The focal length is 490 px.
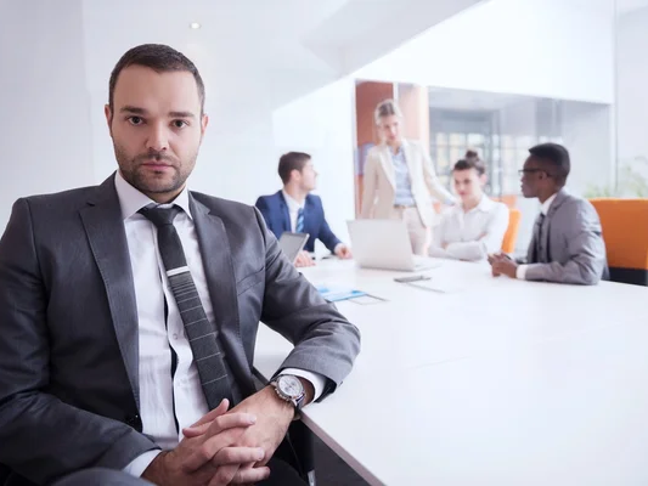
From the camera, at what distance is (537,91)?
6592 mm

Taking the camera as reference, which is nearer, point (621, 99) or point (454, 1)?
point (454, 1)

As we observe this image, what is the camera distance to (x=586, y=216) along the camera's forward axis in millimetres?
2172

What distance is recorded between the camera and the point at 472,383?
1053 mm

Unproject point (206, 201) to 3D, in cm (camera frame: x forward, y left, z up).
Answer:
(137, 33, 12)

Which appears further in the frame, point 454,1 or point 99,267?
point 454,1

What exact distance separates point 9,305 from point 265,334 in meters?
0.75

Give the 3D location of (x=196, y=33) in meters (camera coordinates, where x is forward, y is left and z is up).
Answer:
(5.24, 1.35, 2.22)

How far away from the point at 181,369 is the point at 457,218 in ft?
9.86

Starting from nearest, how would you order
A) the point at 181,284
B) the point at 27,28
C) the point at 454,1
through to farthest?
the point at 181,284 → the point at 27,28 → the point at 454,1

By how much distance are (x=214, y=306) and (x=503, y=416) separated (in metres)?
0.68

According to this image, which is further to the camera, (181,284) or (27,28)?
(27,28)

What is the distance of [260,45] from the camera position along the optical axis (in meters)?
5.53

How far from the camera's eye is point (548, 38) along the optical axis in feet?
21.1

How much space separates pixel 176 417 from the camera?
1076 millimetres

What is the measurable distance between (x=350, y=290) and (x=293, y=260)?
1.96 ft

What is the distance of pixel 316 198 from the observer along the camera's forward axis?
12.5ft

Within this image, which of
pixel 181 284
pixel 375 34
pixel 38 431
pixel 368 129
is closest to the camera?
pixel 38 431

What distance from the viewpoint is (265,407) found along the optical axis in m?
0.99

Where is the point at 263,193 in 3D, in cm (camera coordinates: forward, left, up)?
(568, 70, 57)

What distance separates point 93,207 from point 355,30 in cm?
491

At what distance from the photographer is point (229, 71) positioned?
550cm

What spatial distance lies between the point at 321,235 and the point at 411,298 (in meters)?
1.76
